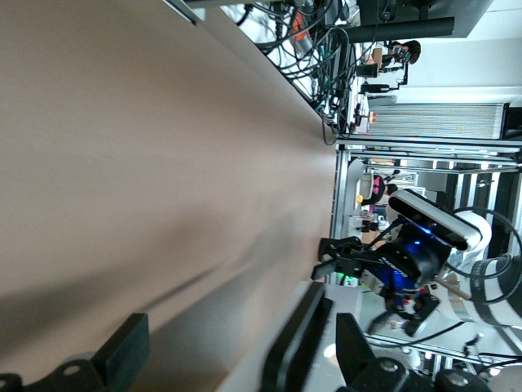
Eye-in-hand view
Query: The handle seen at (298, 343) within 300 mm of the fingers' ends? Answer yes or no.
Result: yes
